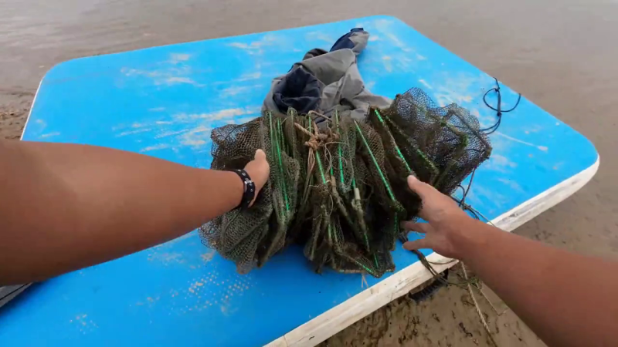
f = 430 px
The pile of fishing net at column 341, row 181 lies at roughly 84 centimetres from the camera.
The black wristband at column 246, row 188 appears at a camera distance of 76 centimetres.
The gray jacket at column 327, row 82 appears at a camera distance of 130 centimetres.
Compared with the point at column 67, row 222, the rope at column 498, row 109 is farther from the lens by 80 centimetres.
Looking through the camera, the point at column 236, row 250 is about 88 centimetres away.
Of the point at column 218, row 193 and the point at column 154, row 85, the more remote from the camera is the point at column 154, row 85.
